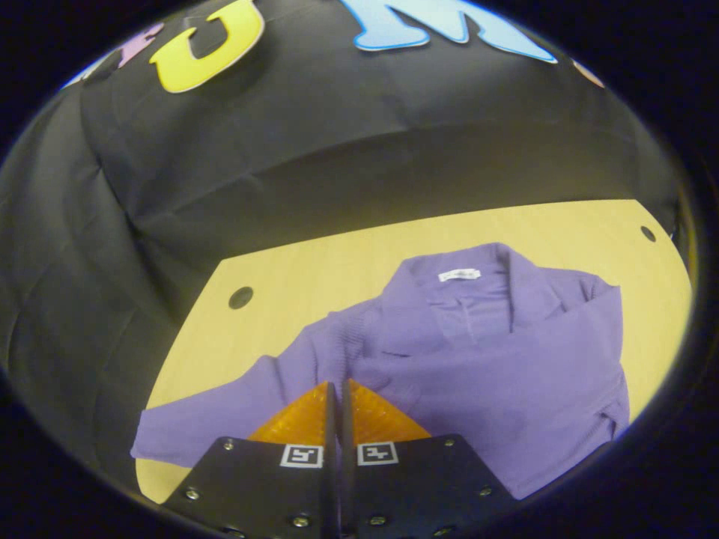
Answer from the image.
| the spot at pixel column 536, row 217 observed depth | 35.0 cm. |
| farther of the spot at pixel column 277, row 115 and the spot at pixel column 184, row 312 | The spot at pixel column 184, row 312. |
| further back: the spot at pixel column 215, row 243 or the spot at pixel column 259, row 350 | The spot at pixel column 215, row 243. |
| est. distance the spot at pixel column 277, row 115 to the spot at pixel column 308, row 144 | 8.4 cm. |
